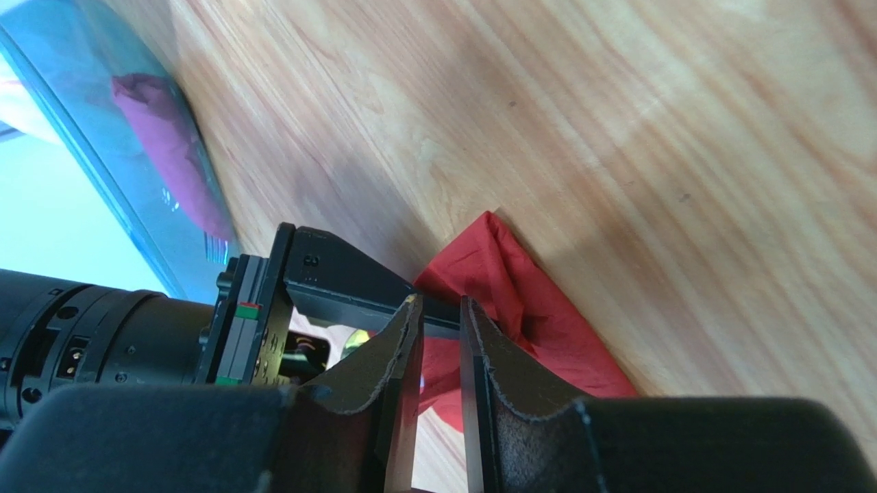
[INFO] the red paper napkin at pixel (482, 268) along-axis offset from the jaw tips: 0.4in
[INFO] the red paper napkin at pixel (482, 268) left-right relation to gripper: right
